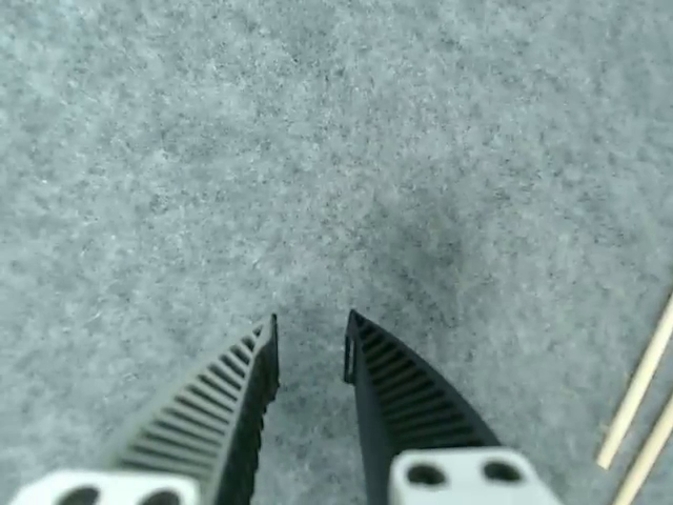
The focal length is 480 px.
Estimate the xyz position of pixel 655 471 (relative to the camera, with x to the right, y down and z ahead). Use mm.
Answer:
(117, 79, 168)

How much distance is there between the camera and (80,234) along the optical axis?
136 millimetres

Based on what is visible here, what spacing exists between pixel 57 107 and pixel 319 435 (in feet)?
0.404

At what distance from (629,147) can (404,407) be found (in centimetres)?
14.1

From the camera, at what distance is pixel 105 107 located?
141 millimetres

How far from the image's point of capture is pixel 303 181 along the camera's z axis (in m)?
0.148

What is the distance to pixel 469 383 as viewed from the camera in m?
0.157

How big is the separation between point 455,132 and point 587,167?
50mm

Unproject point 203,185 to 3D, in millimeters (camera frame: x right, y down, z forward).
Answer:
(-36, -18, 141)

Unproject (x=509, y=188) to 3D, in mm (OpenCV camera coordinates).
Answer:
(63, -20, 163)

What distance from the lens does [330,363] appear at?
14.6cm

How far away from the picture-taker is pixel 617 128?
0.566 feet

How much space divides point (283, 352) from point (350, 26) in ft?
0.347

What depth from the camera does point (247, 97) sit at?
14.6cm

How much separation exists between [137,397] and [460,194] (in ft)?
0.385

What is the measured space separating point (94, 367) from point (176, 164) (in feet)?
0.201

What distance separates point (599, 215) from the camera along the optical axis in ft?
0.554

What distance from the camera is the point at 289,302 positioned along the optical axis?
145 mm
